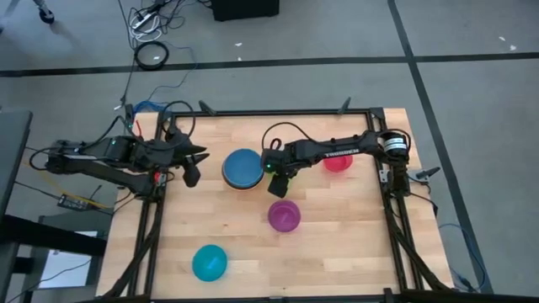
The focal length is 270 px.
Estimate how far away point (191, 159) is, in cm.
75.2
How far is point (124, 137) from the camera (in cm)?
66.6
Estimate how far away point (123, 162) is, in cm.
65.4
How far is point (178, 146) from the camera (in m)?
0.700
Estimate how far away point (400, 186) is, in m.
0.897
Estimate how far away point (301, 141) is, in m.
0.773
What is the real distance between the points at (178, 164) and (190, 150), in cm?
7.0
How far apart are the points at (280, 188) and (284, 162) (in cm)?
13.5
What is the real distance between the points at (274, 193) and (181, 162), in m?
0.317
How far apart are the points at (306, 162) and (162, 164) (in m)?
0.389
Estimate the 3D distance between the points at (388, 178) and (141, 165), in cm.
77.2
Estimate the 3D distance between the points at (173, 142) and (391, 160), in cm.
57.2
